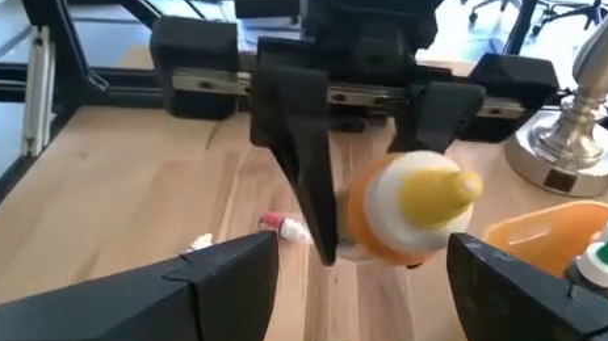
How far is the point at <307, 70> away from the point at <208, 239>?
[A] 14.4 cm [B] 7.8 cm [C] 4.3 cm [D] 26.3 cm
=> [D] 26.3 cm
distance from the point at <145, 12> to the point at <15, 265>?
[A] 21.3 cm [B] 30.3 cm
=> [B] 30.3 cm
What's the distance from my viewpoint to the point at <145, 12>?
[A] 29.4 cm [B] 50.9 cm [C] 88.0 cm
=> [B] 50.9 cm
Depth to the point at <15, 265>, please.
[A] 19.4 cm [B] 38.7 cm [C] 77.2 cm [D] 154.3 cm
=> [B] 38.7 cm
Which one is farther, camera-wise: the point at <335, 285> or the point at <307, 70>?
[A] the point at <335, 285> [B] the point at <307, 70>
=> [A] the point at <335, 285>
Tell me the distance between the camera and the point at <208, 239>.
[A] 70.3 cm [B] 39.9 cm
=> [B] 39.9 cm
